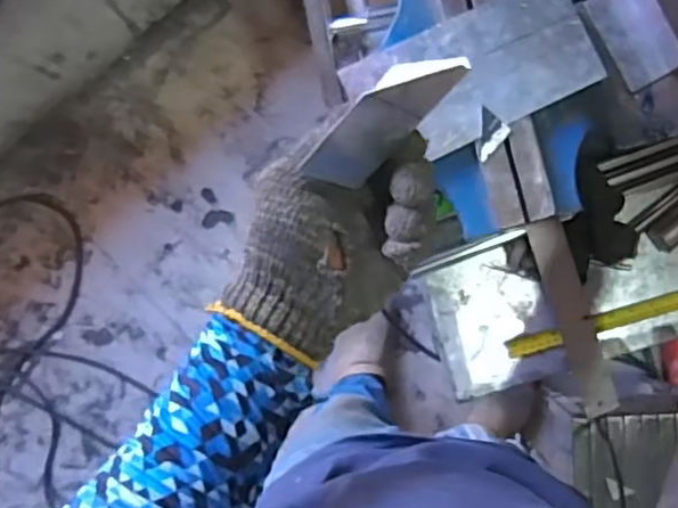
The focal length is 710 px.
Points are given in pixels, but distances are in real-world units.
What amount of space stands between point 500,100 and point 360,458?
0.315 meters

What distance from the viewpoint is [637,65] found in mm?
653

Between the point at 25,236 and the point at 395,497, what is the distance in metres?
1.140

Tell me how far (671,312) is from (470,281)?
25.1 centimetres

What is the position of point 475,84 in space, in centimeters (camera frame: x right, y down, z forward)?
(11.6, -14.2, 58.0)

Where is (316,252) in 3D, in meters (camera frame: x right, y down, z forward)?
(-0.009, -0.001, 0.410)

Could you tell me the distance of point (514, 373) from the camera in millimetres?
813

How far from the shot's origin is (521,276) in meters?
0.818

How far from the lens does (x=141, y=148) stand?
1430 millimetres

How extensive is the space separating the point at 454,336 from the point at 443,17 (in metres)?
0.384

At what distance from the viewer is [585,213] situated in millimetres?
794

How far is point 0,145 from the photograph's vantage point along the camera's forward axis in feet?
4.483

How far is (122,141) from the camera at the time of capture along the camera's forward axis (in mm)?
1425

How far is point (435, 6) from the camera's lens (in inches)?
23.42

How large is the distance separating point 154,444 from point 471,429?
33.1 centimetres

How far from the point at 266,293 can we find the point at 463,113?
26.0 centimetres

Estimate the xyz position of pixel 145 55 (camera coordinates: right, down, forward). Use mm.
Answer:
(-338, -369, 1417)

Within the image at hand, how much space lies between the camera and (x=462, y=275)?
83.3 centimetres
